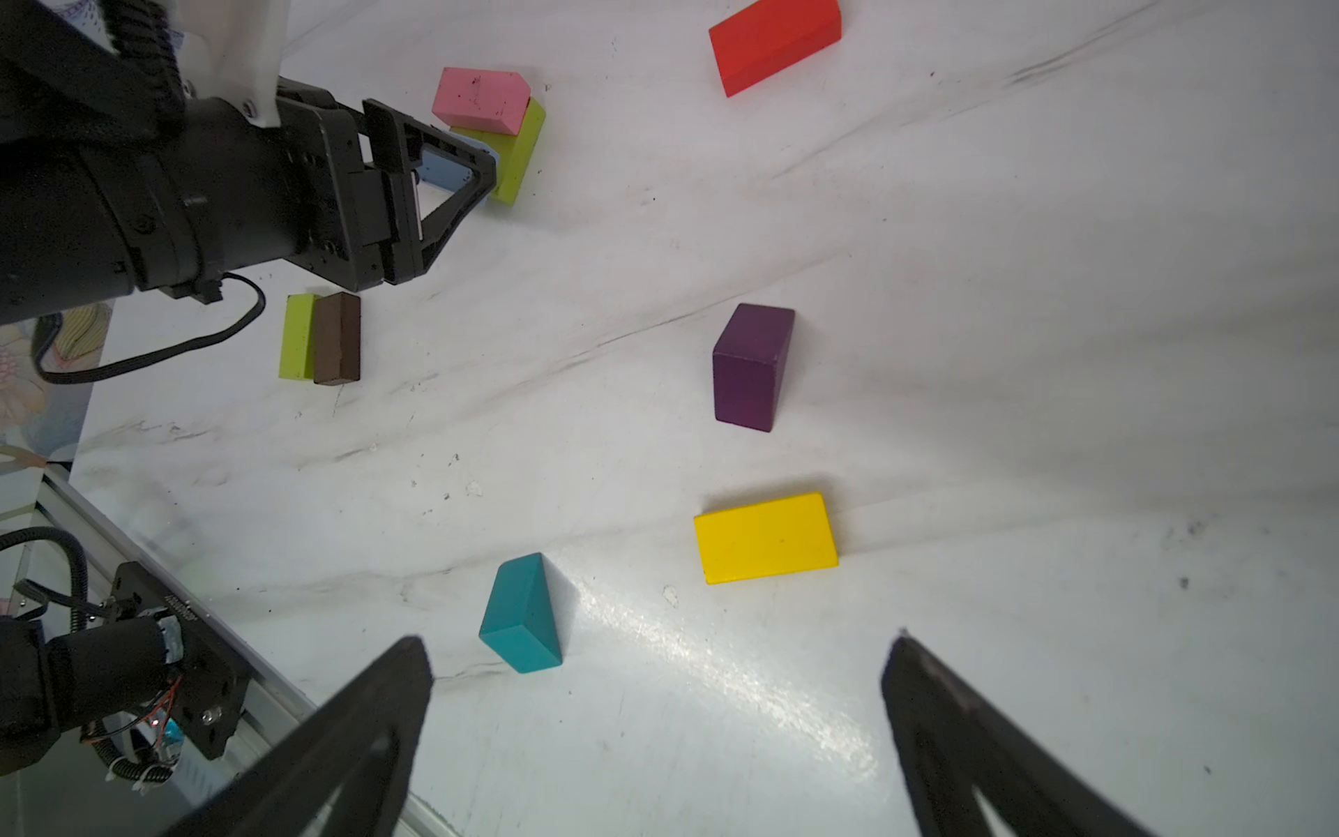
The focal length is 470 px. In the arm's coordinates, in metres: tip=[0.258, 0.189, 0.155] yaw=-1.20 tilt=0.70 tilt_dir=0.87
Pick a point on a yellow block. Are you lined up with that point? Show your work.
Yellow block: pixel (766, 538)
Where the gripper would land if lowered vertically: (755, 551)
Offset right in the picture: about 0.005 m
Offset up in the picture: about 0.005 m
Picture right, in the arm's axes = (cos(yaw), sin(yaw)) = (cos(-1.20), sin(-1.20)) = (0.362, -0.932)
Picture up, in the arm's axes = (-sin(yaw), cos(yaw)) = (0.932, 0.362)
Move = offset right * picture right + offset up * picture up = 0.005 * (0.362, -0.932) + 0.005 * (0.932, 0.362) = (0.006, -0.003) m
Goal = tip + move = (0.258, 0.189) + (0.006, -0.003) = (0.264, 0.186) m
Length of the move = sqrt(0.006^2 + (-0.003)^2) = 0.007 m
Lined up (within 0.02 m)? 0.007 < 0.02, so yes
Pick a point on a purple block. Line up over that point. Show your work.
Purple block: pixel (752, 365)
Where the gripper would land if lowered vertically: (755, 551)
Offset right in the picture: about 0.004 m
Offset up in the picture: about 0.078 m
Picture right, in the arm's axes = (cos(yaw), sin(yaw)) = (cos(-1.20), sin(-1.20)) = (0.362, -0.932)
Picture up, in the arm's axes = (-sin(yaw), cos(yaw)) = (0.932, 0.362)
Move = offset right * picture right + offset up * picture up = 0.004 * (0.362, -0.932) + 0.078 * (0.932, 0.362) = (0.074, 0.025) m
Goal = tip + move = (0.258, 0.189) + (0.074, 0.025) = (0.332, 0.214) m
Length of the move = sqrt(0.074^2 + 0.025^2) = 0.078 m
Already lined up (within 0.02 m)? 0.078 >= 0.02, so no
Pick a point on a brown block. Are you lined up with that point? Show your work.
Brown block: pixel (336, 338)
Where the gripper would land if lowered vertically: (755, 551)
Offset right in the picture: about -0.291 m
Offset up in the picture: about 0.121 m
Picture right, in the arm's axes = (cos(yaw), sin(yaw)) = (cos(-1.20), sin(-1.20)) = (0.362, -0.932)
Picture up, in the arm's axes = (-sin(yaw), cos(yaw)) = (0.932, 0.362)
Move = offset right * picture right + offset up * picture up = -0.291 * (0.362, -0.932) + 0.121 * (0.932, 0.362) = (0.007, 0.315) m
Goal = tip + move = (0.258, 0.189) + (0.007, 0.315) = (0.265, 0.504) m
Length of the move = sqrt(0.007^2 + 0.315^2) = 0.315 m
Lined up (within 0.02 m)? 0.315 >= 0.02, so no
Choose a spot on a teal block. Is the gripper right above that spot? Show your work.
Teal block: pixel (522, 616)
Where the gripper would land if lowered vertically: (755, 551)
Offset right in the picture: about -0.118 m
Offset up in the picture: about -0.036 m
Picture right, in the arm's axes = (cos(yaw), sin(yaw)) = (cos(-1.20), sin(-1.20)) = (0.362, -0.932)
Picture up, in the arm's axes = (-sin(yaw), cos(yaw)) = (0.932, 0.362)
Move = offset right * picture right + offset up * picture up = -0.118 * (0.362, -0.932) + (-0.036) * (0.932, 0.362) = (-0.076, 0.097) m
Goal = tip + move = (0.258, 0.189) + (-0.076, 0.097) = (0.182, 0.286) m
Length of the move = sqrt((-0.076)^2 + 0.097^2) = 0.123 m
Lined up (within 0.02 m)? 0.123 >= 0.02, so no
